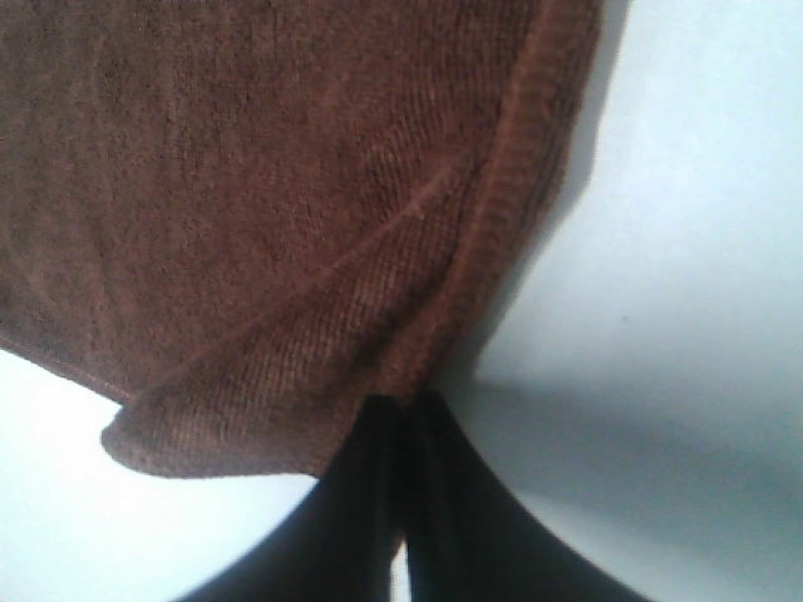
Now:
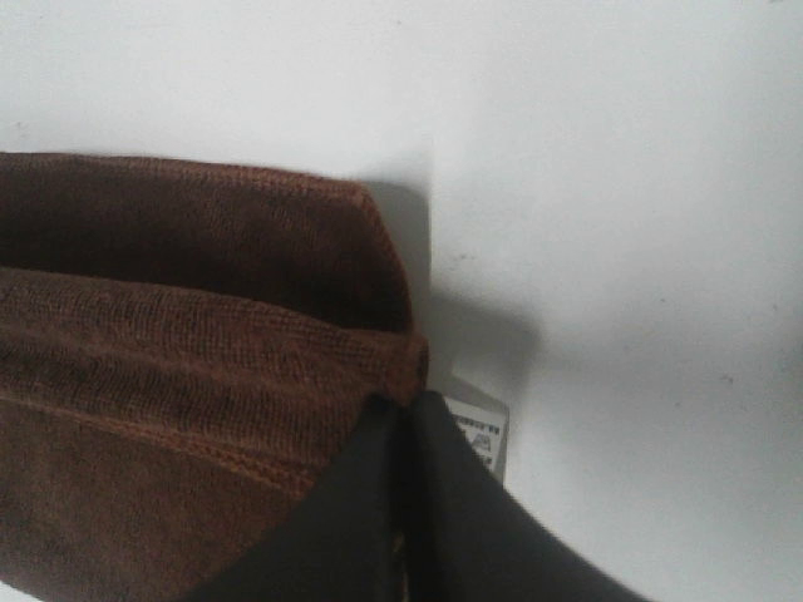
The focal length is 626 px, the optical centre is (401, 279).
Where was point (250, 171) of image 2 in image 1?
out of view
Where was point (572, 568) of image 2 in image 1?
on the gripper
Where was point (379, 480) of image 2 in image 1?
on the gripper
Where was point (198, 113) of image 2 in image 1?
out of view
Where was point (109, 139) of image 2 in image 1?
out of view
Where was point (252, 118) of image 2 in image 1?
out of view
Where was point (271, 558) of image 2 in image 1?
on the gripper
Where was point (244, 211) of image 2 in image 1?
out of view
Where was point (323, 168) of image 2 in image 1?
out of view
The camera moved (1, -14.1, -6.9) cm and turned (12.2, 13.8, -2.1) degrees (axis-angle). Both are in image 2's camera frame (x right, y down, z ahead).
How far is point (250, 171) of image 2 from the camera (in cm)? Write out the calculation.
In image 1: out of view, so can't triangulate
Depth ≈ 16.6 cm
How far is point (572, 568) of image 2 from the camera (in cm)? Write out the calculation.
In image 1: it moves with the camera, so can't triangulate
Depth ≈ 6.6 cm
